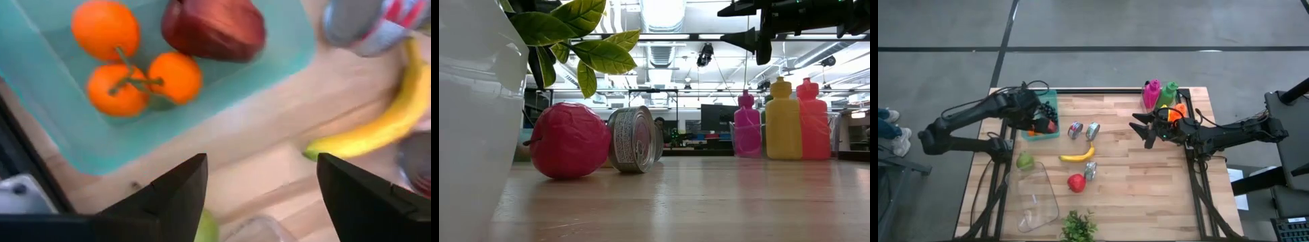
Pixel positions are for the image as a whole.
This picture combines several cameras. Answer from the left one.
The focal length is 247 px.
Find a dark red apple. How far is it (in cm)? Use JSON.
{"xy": [214, 22], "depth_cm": 17.0}
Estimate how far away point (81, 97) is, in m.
0.211
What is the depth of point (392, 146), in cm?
32.2
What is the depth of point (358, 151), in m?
0.267
